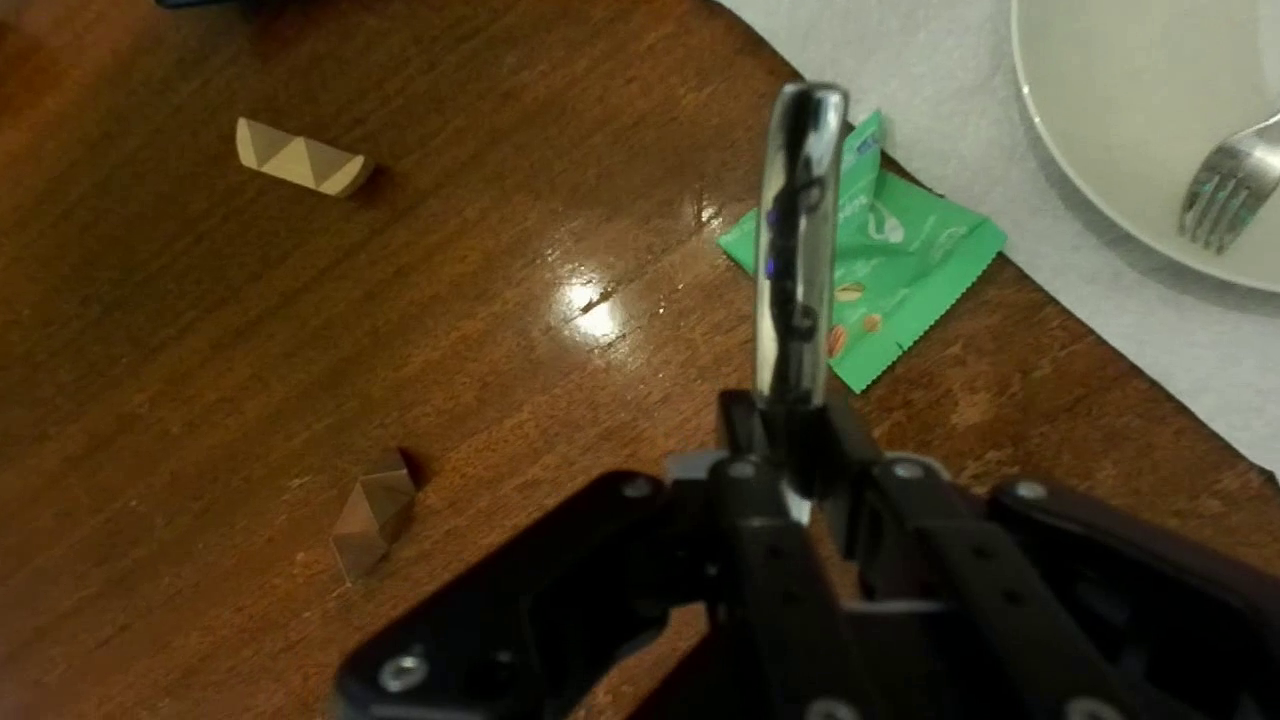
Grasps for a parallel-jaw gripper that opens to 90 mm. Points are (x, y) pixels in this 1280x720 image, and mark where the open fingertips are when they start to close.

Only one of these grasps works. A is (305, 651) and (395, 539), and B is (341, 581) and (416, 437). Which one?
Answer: B

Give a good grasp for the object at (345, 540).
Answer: [[346, 491], [417, 532]]

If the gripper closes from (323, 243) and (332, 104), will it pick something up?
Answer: Yes

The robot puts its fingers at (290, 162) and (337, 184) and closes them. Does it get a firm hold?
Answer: No

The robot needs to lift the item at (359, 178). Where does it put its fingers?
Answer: [[305, 209], [332, 127]]

